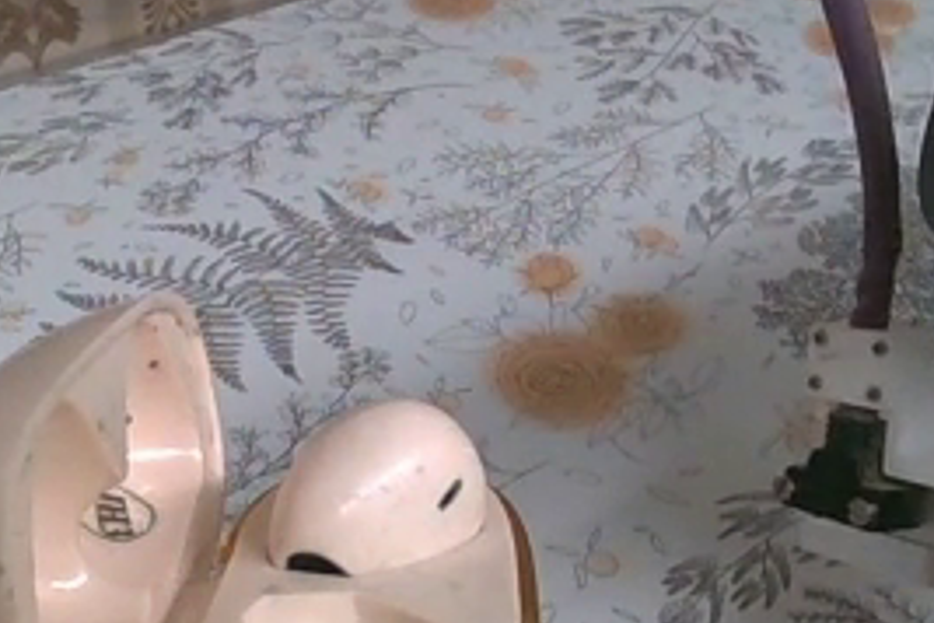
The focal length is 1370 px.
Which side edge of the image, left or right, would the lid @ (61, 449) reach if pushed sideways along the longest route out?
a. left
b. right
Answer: b
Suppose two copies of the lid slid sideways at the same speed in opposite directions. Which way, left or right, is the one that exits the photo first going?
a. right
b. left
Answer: b
